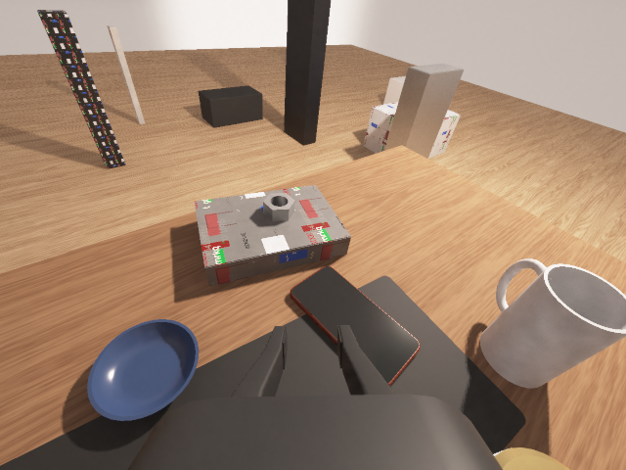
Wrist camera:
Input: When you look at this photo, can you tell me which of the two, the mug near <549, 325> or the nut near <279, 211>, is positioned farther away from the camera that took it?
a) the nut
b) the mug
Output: a) the nut
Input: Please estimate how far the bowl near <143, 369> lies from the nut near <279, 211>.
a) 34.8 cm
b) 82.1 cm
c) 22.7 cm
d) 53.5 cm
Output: c) 22.7 cm
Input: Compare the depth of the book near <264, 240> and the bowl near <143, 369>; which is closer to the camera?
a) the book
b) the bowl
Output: b) the bowl
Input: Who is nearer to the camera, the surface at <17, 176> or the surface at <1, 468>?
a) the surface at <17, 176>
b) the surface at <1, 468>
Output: b) the surface at <1, 468>
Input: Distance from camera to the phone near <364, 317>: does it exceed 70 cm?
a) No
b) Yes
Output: a) No
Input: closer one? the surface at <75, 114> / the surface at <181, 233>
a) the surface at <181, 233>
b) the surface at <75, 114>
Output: a) the surface at <181, 233>
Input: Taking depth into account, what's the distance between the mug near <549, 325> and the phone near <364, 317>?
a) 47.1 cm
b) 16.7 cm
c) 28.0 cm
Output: b) 16.7 cm
